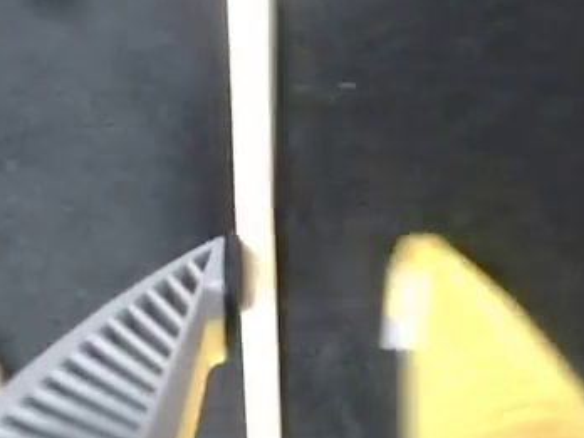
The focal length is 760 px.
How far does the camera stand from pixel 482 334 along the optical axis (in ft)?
0.352

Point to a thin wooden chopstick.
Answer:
(250, 4)

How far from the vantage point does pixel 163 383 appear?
98 mm

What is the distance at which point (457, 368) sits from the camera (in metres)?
0.102

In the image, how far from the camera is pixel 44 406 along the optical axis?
0.304 feet

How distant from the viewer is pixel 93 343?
0.103m

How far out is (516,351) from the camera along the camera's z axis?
0.104 meters

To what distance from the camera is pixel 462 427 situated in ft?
0.306
